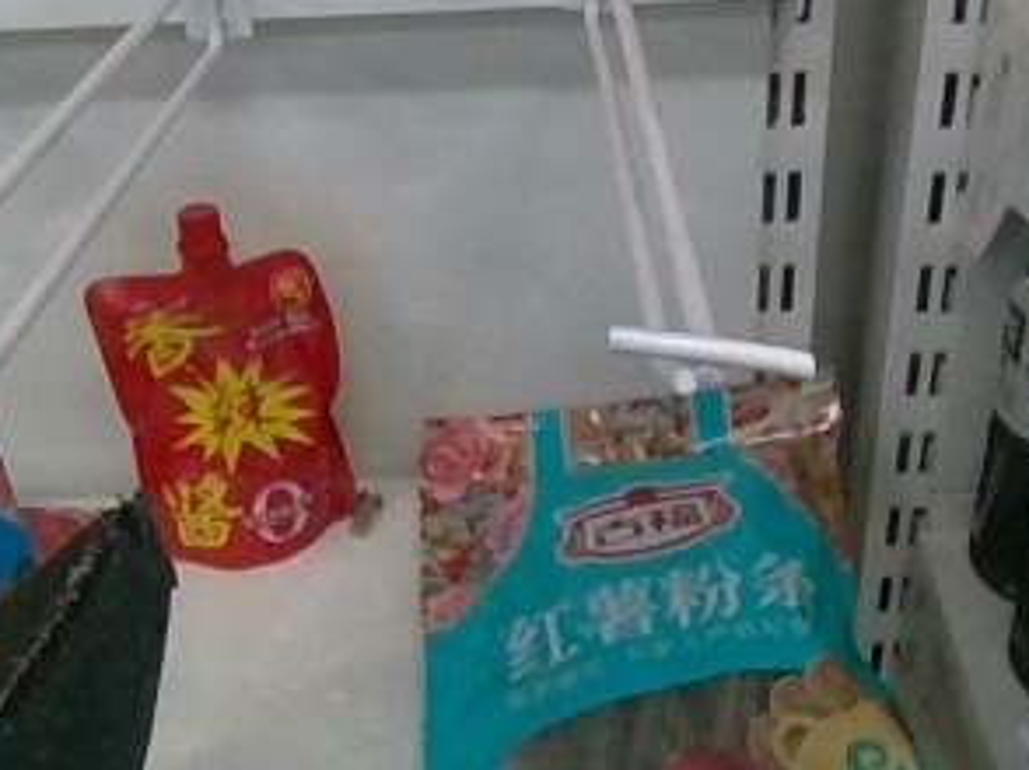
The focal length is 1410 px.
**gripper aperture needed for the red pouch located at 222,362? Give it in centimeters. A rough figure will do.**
approx. 9 cm

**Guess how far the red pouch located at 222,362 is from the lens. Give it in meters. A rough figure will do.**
approx. 0.60 m

